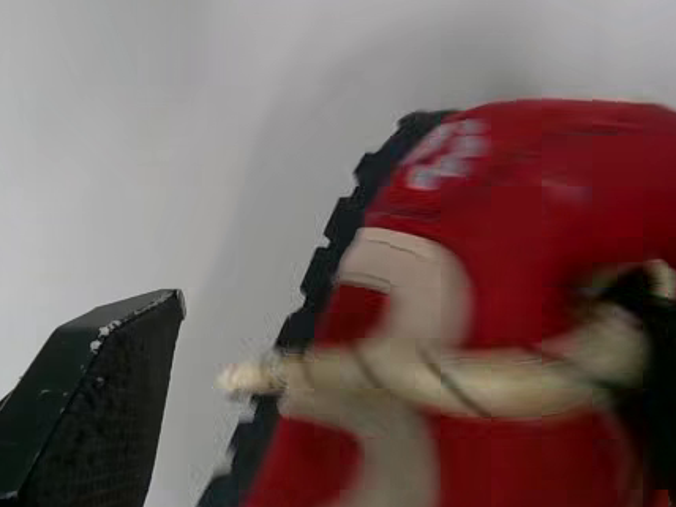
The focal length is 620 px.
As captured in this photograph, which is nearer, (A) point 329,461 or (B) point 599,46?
(A) point 329,461

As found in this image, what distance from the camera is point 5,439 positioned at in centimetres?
6.0

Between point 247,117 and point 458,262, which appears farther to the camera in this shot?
point 247,117

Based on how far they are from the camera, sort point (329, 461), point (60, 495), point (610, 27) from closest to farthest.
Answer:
1. point (60, 495)
2. point (329, 461)
3. point (610, 27)

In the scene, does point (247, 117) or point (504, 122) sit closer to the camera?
point (504, 122)

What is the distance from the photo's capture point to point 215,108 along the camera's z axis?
14.4 cm

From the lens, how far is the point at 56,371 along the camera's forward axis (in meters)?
0.07

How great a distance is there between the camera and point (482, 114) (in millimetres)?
97

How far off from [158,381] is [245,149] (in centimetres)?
6.6

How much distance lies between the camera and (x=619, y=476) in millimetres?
80

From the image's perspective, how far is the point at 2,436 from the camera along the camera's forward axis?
2.40 inches

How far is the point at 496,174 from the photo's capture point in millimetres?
86

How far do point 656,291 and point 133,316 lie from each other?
0.239 ft

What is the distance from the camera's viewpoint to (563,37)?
134 millimetres

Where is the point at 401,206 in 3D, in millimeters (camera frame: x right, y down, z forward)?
(10, -7, 93)

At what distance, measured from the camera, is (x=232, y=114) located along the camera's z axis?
5.65 inches

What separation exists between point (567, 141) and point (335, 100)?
6.7cm

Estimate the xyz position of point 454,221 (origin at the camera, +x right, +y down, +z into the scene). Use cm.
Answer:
(1.6, -0.4, 8.6)

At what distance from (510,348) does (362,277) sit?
0.078ft

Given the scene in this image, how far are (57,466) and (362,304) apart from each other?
44 millimetres

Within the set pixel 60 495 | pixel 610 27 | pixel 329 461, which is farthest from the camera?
pixel 610 27

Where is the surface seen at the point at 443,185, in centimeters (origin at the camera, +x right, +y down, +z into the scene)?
(1.5, -1.0, 9.1)

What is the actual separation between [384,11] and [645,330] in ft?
0.29
